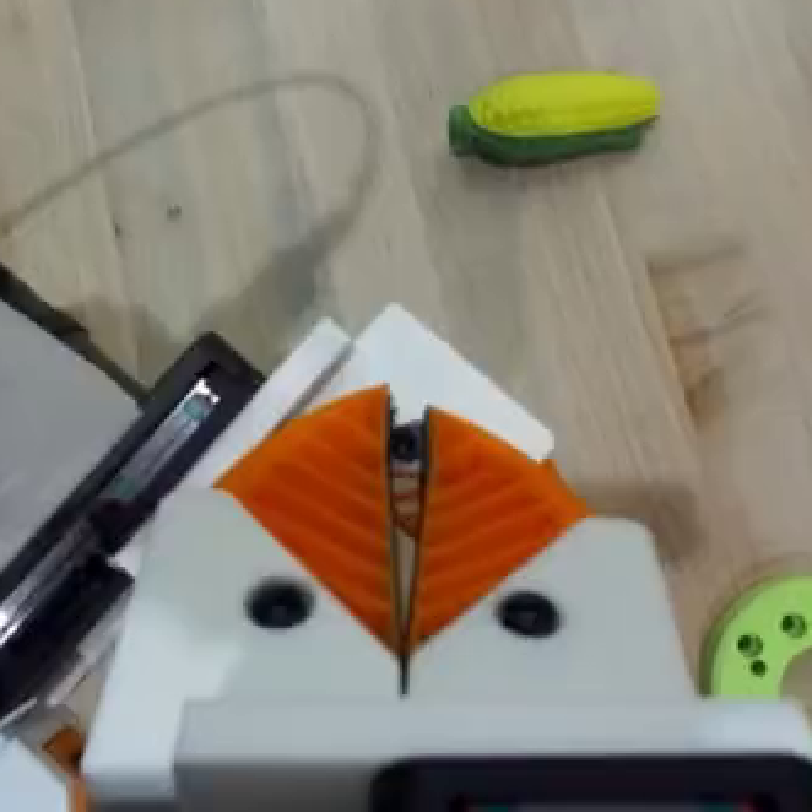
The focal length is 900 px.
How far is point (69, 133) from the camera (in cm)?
41.8
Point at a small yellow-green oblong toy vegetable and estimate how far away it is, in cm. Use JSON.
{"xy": [548, 116], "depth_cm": 37.9}
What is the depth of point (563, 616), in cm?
13.0
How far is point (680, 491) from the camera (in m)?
0.385
